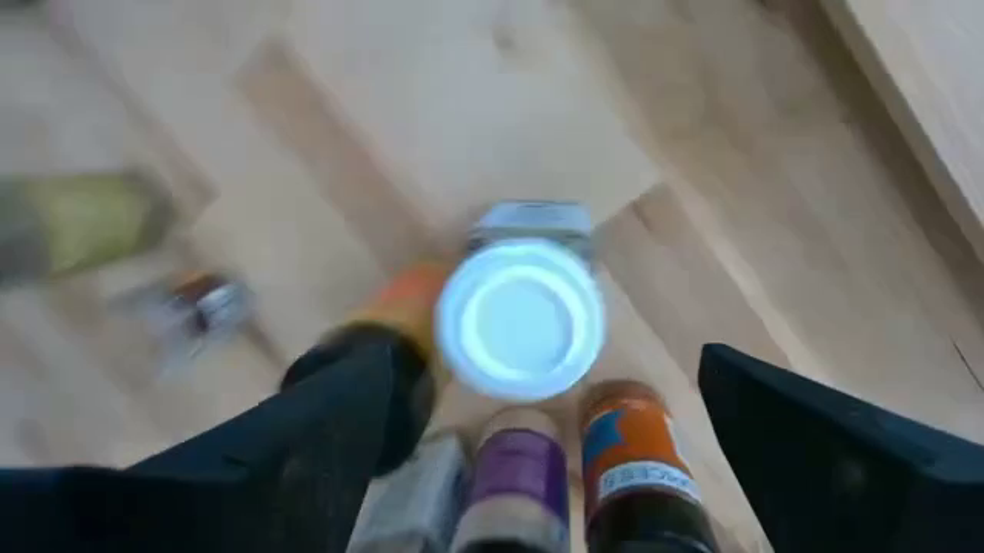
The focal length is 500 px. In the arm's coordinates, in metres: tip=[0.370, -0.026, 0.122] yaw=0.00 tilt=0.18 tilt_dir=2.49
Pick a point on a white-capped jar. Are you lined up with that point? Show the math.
White-capped jar: pixel (520, 321)
Where the gripper would land: (555, 330)
Error right in the image: about -0.009 m
Error up in the image: about 0.002 m
Image right, in the arm's axes = (cos(yaw), sin(yaw)) = (cos(0.00), sin(0.00)) = (1.000, 0.000)
Image up, in the arm's axes = (-sin(yaw), cos(yaw)) = (0.000, 1.000)
Move = error right * image right + error up * image up = -0.009 * (1.000, 0.000) + 0.002 * (0.000, 1.000) = (-0.009, 0.002) m
Target = tip + move = (0.370, -0.026) + (-0.009, 0.002) = (0.361, -0.024) m
Length of the move = sqrt((-0.009)^2 + 0.002^2) = 0.009 m
Lined up (within 0.02 m)? 0.009 < 0.02, so yes
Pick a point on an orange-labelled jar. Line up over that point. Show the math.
Orange-labelled jar: pixel (629, 446)
Where the gripper would land: (555, 330)
Error right in the image: about 0.028 m
Error up in the image: about -0.064 m
Image right, in the arm's axes = (cos(yaw), sin(yaw)) = (cos(0.00), sin(0.00)) = (1.000, 0.000)
Image up, in the arm's axes = (-sin(yaw), cos(yaw)) = (0.000, 1.000)
Move = error right * image right + error up * image up = 0.028 * (1.000, 0.000) + (-0.064) * (0.000, 1.000) = (0.028, -0.064) m
Target = tip + move = (0.370, -0.026) + (0.028, -0.064) = (0.398, -0.090) m
Length of the move = sqrt(0.028^2 + (-0.064)^2) = 0.070 m
Lined up to begin with (within 0.02 m)? 0.070 >= 0.02, so no
